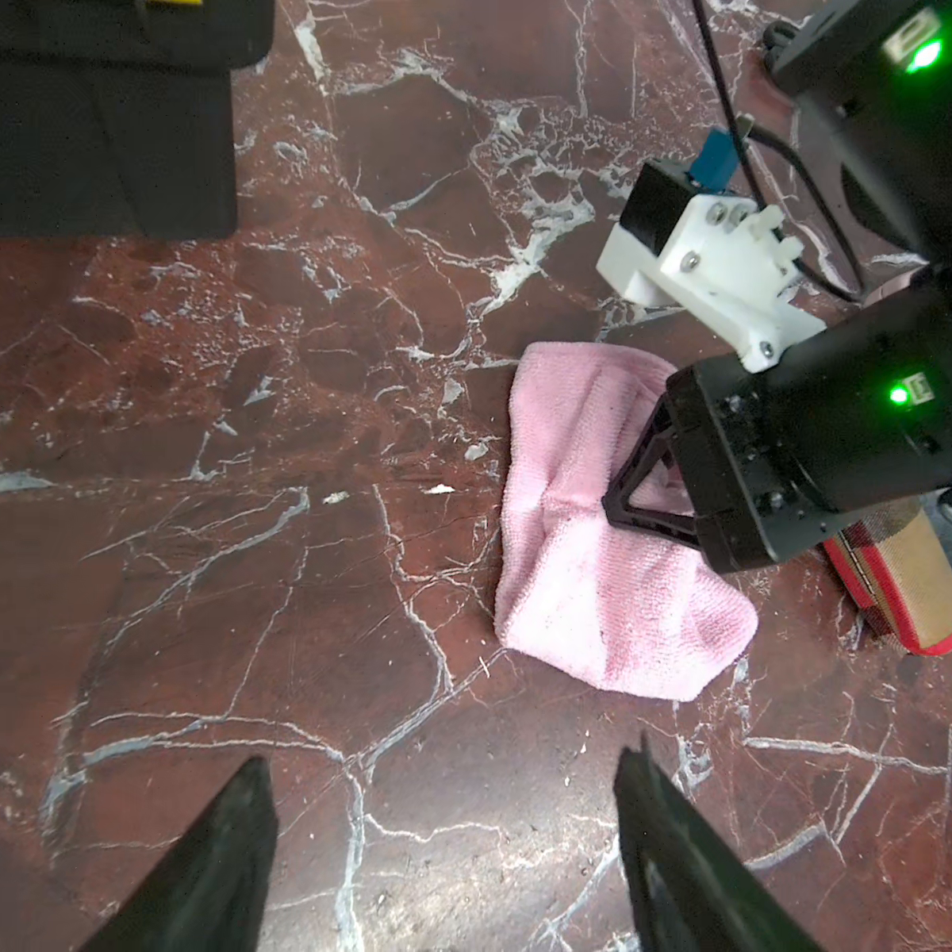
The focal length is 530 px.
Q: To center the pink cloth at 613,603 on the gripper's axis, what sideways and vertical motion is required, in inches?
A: 3.3 inches right, 3.4 inches down
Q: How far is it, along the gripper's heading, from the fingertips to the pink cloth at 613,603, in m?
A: about 0.146 meters
